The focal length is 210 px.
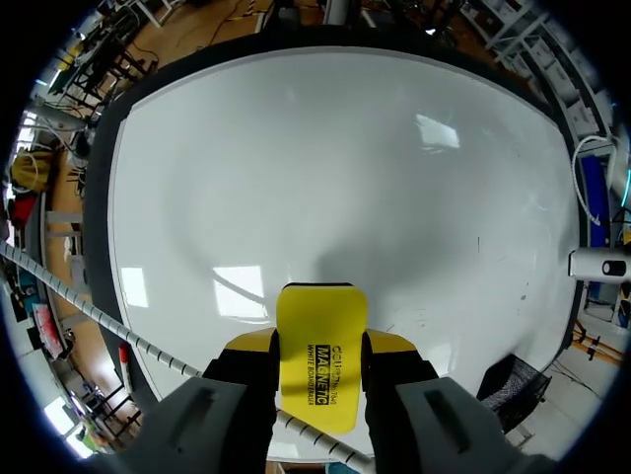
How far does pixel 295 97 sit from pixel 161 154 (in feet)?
0.527

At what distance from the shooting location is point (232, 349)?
77mm

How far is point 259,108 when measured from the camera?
0.548 feet

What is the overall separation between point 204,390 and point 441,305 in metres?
0.206

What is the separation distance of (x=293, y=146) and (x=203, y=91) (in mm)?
143

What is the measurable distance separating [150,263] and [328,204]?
203mm

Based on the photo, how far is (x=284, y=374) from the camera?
0.092m

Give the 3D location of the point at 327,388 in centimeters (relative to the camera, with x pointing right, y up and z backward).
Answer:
(0.4, -7.7, -9.0)

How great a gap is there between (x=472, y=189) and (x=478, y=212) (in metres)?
0.026

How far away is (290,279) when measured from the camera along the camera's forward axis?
17.4cm

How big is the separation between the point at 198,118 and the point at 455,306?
34.0 cm

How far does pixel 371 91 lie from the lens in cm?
16.7

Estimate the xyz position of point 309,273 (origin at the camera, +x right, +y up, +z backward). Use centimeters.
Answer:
(-1.0, -2.6, -17.4)

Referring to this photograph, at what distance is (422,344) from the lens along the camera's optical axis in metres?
0.179

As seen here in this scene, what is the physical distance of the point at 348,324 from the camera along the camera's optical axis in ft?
0.313

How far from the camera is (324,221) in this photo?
0.566 feet

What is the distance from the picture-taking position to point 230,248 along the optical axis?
17.3cm

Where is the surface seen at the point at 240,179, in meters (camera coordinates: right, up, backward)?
(-0.072, 0.056, -0.170)
